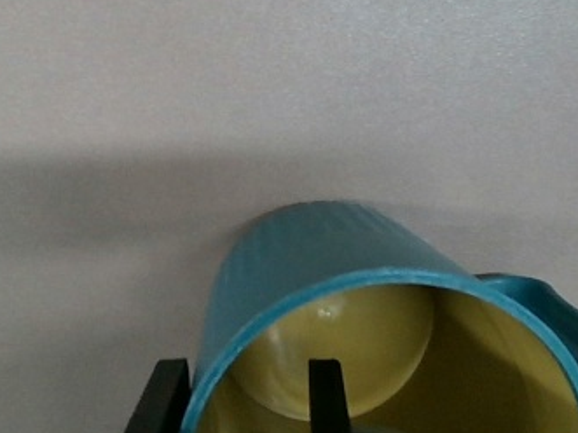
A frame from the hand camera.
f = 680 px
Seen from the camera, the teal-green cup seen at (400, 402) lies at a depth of 0.21 meters.
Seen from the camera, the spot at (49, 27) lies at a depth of 0.21 meters.
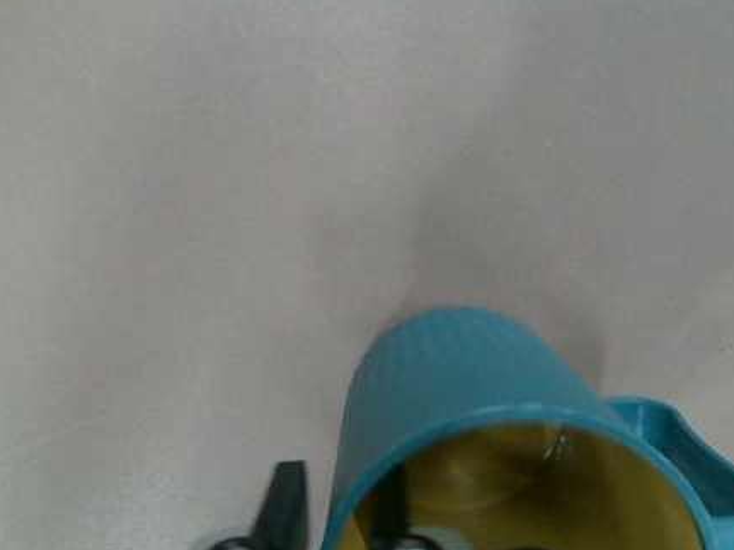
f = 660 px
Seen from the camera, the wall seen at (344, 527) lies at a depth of 0.14 meters.
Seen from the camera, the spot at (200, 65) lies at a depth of 0.21 meters.
